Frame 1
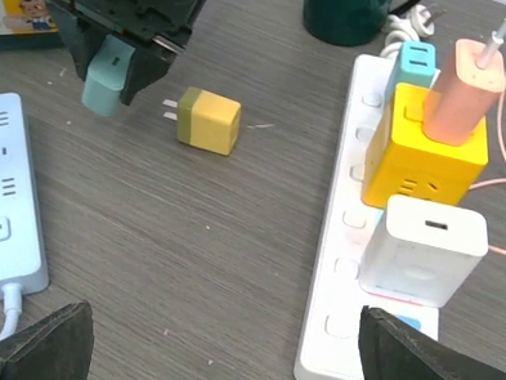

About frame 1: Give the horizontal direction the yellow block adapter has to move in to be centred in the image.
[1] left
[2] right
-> 1
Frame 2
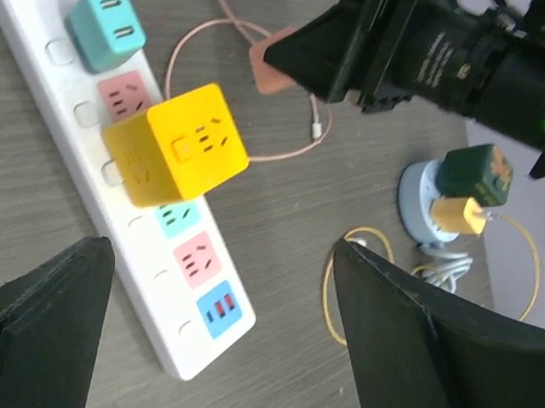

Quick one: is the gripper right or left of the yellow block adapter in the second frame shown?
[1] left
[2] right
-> 2
